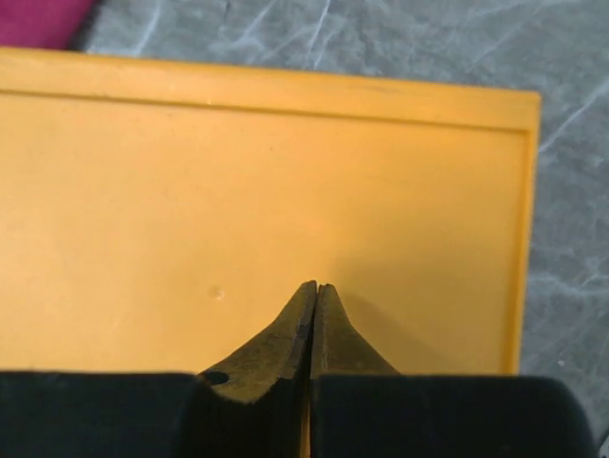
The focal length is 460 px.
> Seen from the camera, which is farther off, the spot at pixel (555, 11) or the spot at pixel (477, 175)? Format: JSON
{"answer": "spot at pixel (555, 11)"}
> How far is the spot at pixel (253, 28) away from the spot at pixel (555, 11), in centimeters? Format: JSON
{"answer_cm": 21.0}
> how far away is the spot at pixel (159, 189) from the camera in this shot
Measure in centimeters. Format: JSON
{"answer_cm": 16.6}
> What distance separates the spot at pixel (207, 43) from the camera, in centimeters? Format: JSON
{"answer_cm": 30.5}
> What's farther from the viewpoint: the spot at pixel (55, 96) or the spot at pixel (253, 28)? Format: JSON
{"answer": "spot at pixel (253, 28)"}
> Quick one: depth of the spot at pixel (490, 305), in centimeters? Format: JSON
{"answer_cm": 16.7}
